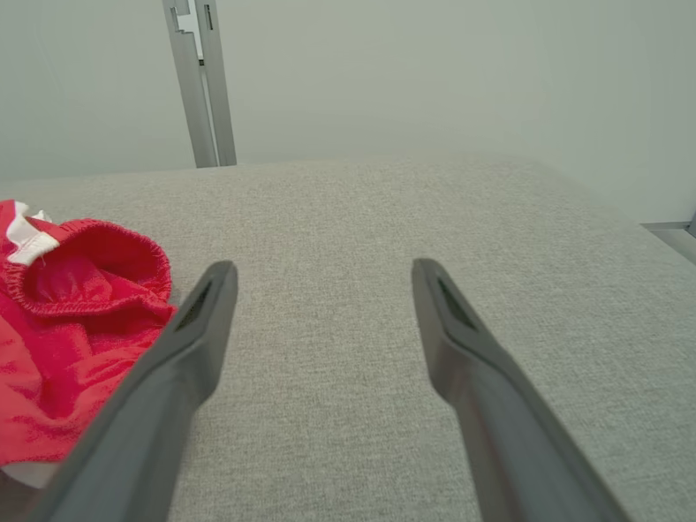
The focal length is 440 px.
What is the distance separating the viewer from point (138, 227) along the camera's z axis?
337 mm

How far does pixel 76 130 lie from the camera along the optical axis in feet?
2.25

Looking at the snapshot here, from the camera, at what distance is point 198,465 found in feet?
0.64

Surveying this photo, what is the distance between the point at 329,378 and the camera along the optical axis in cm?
23.4

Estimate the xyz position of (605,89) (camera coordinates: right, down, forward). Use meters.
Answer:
(0.450, -0.300, 0.778)

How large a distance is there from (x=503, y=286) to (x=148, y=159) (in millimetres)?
663

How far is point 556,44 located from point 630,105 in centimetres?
19.7

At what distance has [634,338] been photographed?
0.27m

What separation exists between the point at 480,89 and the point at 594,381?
2.058 feet

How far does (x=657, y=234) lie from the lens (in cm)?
101.7

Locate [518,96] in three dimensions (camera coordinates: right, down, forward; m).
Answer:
(0.295, -0.286, 0.767)

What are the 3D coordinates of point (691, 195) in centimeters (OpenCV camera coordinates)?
(71.3, -13.7, 94.5)

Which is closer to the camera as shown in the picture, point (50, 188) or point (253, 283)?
point (253, 283)

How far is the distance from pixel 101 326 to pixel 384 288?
0.17 meters

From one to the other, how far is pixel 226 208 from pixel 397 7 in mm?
485

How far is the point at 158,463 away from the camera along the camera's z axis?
0.211ft

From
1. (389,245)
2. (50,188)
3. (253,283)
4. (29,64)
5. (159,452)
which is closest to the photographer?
(159,452)

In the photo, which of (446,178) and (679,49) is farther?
(679,49)

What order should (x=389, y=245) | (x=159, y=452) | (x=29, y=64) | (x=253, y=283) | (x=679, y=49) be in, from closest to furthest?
(x=159, y=452), (x=253, y=283), (x=389, y=245), (x=29, y=64), (x=679, y=49)

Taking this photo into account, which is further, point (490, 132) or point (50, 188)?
point (490, 132)

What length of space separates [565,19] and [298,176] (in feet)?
1.84

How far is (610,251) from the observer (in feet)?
1.15

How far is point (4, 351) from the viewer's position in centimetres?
17.7
